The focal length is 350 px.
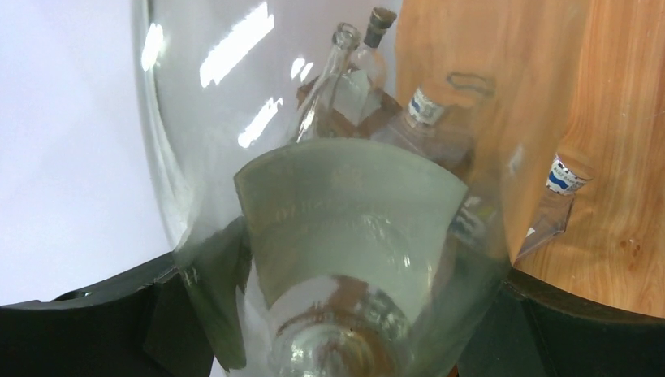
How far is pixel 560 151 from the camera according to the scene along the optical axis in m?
0.342

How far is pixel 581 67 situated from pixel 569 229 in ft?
0.513

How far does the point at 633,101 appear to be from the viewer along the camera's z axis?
0.280 m

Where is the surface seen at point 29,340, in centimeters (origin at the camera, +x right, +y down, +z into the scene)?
(-4.4, 2.2, 5.1)

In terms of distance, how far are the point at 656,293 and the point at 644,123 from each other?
0.132 m

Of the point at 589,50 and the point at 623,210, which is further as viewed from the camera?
the point at 589,50

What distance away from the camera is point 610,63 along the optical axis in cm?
30.1

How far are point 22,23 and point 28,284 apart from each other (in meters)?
0.265

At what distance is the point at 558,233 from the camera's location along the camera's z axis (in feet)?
0.864

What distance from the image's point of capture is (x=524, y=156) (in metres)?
0.327

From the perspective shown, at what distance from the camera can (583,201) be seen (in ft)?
1.040

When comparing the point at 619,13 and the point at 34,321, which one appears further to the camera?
the point at 619,13

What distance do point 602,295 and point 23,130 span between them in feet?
1.863

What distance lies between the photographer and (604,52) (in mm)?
306

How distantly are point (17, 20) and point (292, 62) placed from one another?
0.275m

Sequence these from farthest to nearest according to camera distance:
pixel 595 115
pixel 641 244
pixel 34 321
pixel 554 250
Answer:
pixel 554 250 > pixel 595 115 > pixel 641 244 > pixel 34 321

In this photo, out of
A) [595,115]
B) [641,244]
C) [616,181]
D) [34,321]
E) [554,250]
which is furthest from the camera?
[554,250]

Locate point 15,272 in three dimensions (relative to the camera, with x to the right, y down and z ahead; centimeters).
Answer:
(-33.5, 8.9, 37.4)

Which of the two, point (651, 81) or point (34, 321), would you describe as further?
point (651, 81)

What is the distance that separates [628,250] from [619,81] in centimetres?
14.4

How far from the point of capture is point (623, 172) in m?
0.284

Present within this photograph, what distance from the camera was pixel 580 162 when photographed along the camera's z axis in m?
0.322

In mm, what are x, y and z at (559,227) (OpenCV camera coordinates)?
(174, 30, 262)
